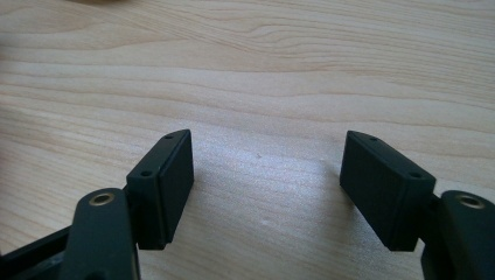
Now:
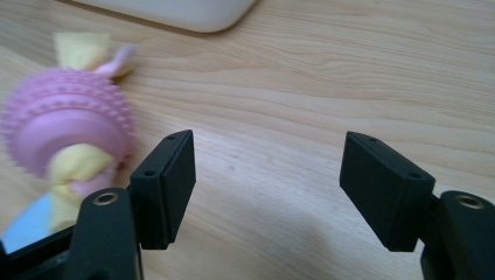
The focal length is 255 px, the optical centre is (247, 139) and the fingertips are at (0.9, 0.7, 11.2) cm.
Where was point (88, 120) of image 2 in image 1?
out of view
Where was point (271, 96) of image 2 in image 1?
[186, 75]
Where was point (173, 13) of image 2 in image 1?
out of view
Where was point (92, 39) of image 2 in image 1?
out of view
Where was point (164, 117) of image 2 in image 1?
[37, 115]
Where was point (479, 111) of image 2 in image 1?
[430, 77]
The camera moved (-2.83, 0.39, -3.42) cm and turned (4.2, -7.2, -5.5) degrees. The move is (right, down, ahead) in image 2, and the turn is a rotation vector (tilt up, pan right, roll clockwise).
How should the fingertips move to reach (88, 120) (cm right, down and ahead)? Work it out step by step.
Match in image 1: out of view, so can't triangulate
Depth by eye: about 11.0 cm
Right of the camera = (x - centre x) * depth / focal length = (88 - 247) * 11.0 / 255 = -6.9 cm
Down from the camera = (y - centre y) * depth / focal length = (120 - 139) * 11.0 / 255 = -0.8 cm
Offset = (right, down, depth) - fingertips = (-6.9, -0.8, 11.0) - (0.9, 0.7, 11.2) = (-7.8, -1.5, -0.2) cm
Would closing now pinch that exact spot? no
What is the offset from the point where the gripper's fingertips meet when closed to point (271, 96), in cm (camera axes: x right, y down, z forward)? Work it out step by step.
Match in image 1: (186, 75)
Lens distortion: small
Without the rotation = (186, 75) rotated by (-4.2, 7.2, 5.5) degrees = (225, 92)
Parallax in x = 225 - 271 = -46 px
Pixels from centre = 225 - 247 = -22 px
Depth = (focal length * move right - pixels from centre * move ahead) / parallax = (255 * (-2.83) - (-22) * (-3.42)) / (-46) = (-721.65 - 75.24) / (-46) = -796.89 / (-46) = 17.3 cm
Right of the camera = (x - centre x) * depth / focal length = (271 - 247) * 17.3 / 255 = 1.6 cm
Down from the camera = (y - centre y) * depth / focal length = (96 - 139) * 17.3 / 255 = -2.9 cm
Offset = (right, down, depth) - fingertips = (1.6, -2.9, 17.3) - (0.9, 0.7, 11.2) = (0.7, -3.6, 6.1) cm
Would closing now pinch that exact spot? no
